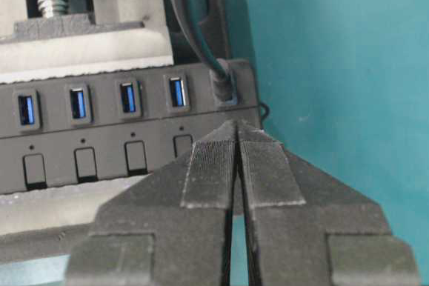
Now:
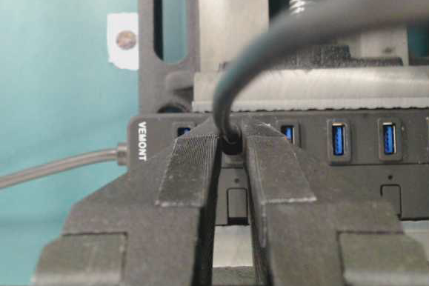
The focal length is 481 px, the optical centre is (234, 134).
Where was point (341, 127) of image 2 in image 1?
[81, 92]
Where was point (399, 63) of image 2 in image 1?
[140, 26]
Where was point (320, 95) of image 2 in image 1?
[59, 64]
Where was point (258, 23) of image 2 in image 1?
[14, 2]
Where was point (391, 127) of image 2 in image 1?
[131, 87]
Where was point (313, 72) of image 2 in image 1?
[51, 42]
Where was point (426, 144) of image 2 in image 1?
[165, 99]
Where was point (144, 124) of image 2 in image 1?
out of view
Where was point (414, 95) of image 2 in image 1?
[151, 55]
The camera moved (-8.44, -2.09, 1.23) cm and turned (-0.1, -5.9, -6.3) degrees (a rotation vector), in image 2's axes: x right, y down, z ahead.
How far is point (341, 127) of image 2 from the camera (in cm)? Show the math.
In image 1: (81, 92)
Lens distortion: small
Without the rotation = (81, 92) rotated by (0.1, 5.9, 6.3) degrees = (139, 79)
Shift in x = 139 − 341 = -202 px
Pixels from centre = 139 − 234 = -95 px
Depth = (focal length × move right − pixels from centre × move ahead) ÷ shift = (481 × (-8.44) − (-95) × 1.23) ÷ (-202) = (-4059.64 − (-116.85)) ÷ (-202) = -3942.79 ÷ (-202) = 19.5 cm
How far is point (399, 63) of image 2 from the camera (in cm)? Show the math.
In image 1: (140, 26)
Lens distortion: small
Without the rotation = (140, 26) rotated by (0.1, 5.9, 6.3) degrees = (203, 20)
Shift in x = 203 − 399 = -196 px
Pixels from centre = 203 − 234 = -31 px
Depth = (focal length × move right − pixels from centre × move ahead) ÷ shift = (481 × (-8.44) − (-31) × 1.23) ÷ (-196) = (-4059.64 − (-38.13)) ÷ (-196) = -4021.51 ÷ (-196) = 20.5 cm
